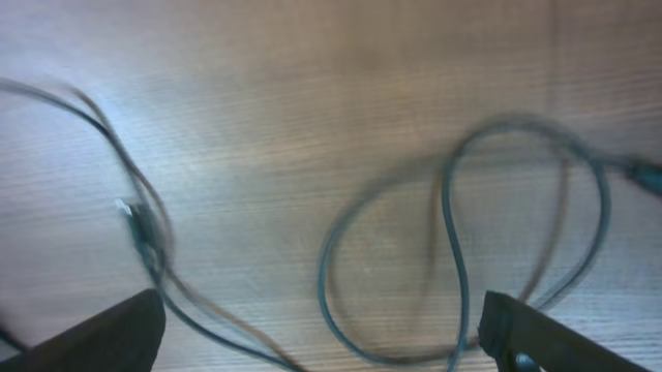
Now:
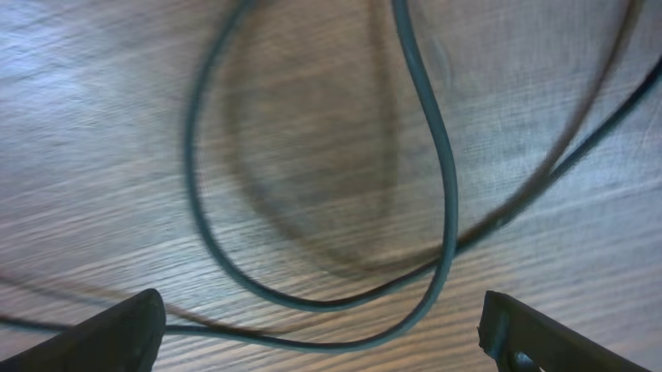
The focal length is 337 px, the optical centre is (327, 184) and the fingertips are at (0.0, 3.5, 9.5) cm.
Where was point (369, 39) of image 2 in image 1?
[427, 215]
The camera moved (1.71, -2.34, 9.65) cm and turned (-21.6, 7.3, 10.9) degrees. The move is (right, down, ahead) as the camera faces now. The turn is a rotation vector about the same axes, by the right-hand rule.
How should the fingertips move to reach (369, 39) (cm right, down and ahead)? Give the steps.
Same point in image 1: (427, 215)
Lens distortion: small
Corrected for the turn = (427, 215) rotated by (21.6, -7.3, -10.9) degrees = (377, 71)
Parallax in y = 71 - 39 = 32 px
Pixels from centre = 71 - 184 = -113 px
Depth = (focal length · move down - pixels from centre · move ahead) / parallax = (337 · (-2.34) - (-113) · 9.65) / 32 = (-788.58 - (-1090.45)) / 32 = 301.87 / 32 = 9.4 cm
Right of the camera = (x - centre x) · depth / focal length = (369 - 327) · 9.4 / 337 = 1.2 cm
Down from the camera = (y - centre y) · depth / focal length = (39 - 184) · 9.4 / 337 = -4.0 cm
From the fingertips = (right, down, depth) - fingertips = (1.2, -4.0, 9.4) - (0.0, 3.5, 9.5) = (1.2, -7.5, -0.1) cm
Is that point where the fingertips would close? no
